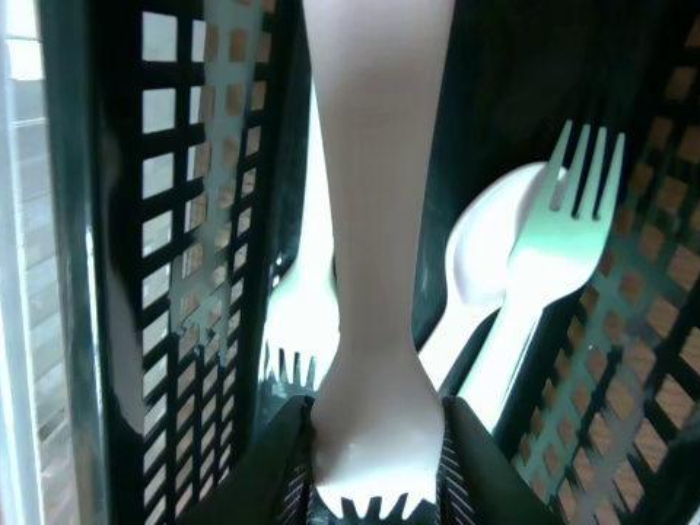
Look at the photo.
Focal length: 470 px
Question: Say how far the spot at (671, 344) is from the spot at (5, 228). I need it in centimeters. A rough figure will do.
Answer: 22 centimeters.

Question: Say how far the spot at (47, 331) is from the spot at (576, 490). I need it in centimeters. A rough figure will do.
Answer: 20 centimeters.

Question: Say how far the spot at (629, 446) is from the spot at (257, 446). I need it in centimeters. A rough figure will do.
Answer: 9 centimeters.

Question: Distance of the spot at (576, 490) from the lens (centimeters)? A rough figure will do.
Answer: 13 centimeters.

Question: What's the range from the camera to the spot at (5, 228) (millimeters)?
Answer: 184 millimeters.

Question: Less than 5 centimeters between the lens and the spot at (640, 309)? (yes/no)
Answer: No.

